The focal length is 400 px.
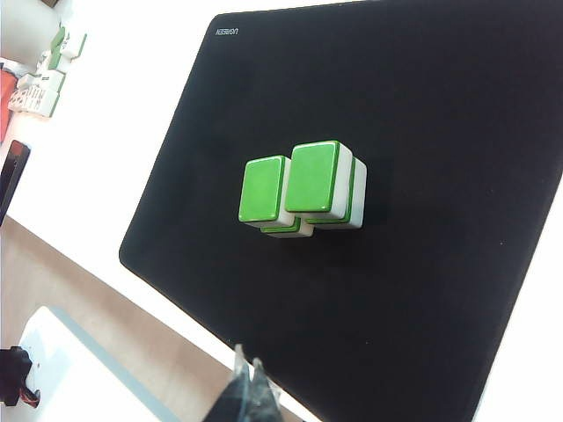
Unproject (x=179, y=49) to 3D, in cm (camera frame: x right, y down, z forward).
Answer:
(-12.6, -19.0, 47.6)

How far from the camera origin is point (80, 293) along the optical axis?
0.482m

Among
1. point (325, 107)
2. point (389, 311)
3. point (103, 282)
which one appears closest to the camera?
point (389, 311)

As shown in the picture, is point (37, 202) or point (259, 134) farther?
point (37, 202)

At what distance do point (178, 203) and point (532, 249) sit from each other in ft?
0.984

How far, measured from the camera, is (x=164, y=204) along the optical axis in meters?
0.406

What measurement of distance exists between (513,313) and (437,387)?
5.4 cm

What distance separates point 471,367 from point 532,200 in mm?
91

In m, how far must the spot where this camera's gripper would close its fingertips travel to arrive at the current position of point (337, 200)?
0.149

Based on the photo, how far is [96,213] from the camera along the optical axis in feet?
1.625

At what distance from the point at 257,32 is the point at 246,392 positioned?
14.31 inches

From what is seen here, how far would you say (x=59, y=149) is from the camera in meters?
0.625

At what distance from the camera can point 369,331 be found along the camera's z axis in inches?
9.44

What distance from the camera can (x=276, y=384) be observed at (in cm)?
27.3

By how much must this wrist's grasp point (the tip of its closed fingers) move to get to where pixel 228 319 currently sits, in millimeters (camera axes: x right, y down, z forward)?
(-37, 49, 217)

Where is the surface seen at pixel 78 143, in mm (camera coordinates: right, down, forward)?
(-302, -96, 584)

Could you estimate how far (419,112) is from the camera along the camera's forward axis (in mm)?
257

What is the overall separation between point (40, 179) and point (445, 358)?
2.132 ft

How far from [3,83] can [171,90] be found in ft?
1.839

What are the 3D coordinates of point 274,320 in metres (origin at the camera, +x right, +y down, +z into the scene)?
(-0.008, 0.079, 0.285)

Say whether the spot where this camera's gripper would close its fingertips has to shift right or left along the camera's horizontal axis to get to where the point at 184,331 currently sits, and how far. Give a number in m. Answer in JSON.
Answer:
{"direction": "left", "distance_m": 0.079}

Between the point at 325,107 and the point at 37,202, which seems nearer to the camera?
the point at 325,107

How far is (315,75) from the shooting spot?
1.058 feet

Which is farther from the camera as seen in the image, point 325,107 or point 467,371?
point 325,107

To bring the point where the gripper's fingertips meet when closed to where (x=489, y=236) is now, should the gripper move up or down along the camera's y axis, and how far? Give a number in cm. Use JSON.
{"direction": "up", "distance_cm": 2.3}

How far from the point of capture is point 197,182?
1.252 ft

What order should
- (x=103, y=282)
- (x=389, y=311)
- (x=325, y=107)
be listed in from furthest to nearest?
(x=103, y=282) → (x=325, y=107) → (x=389, y=311)
